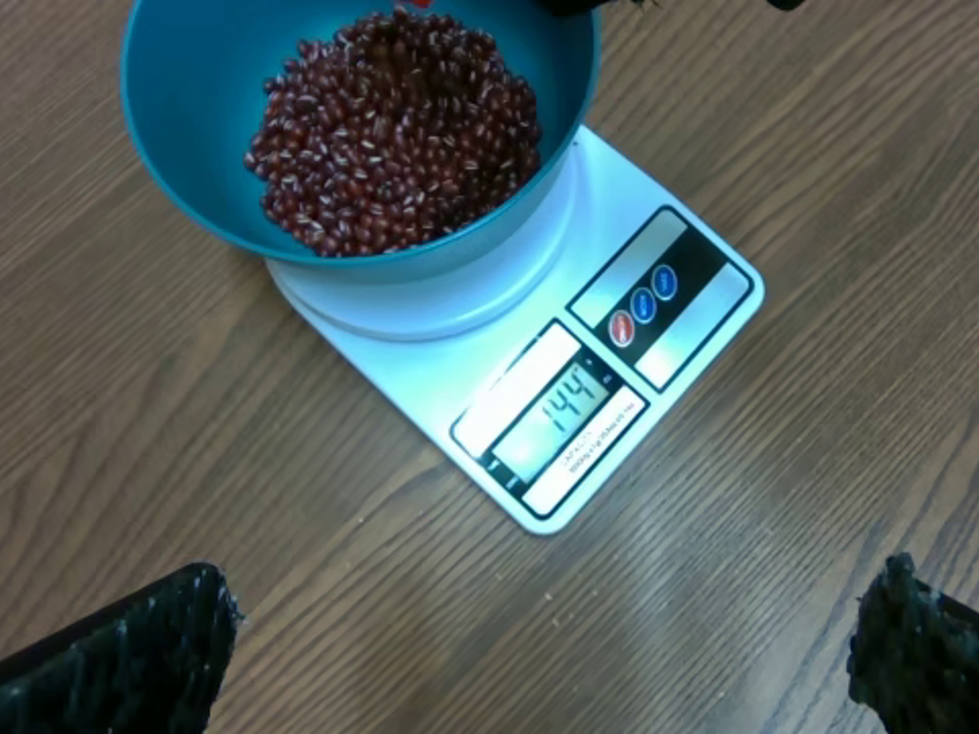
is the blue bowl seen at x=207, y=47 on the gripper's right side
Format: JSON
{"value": false}

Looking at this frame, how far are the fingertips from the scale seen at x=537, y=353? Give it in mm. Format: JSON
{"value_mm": 192}

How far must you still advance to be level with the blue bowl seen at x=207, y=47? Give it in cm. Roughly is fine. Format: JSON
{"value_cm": 22}

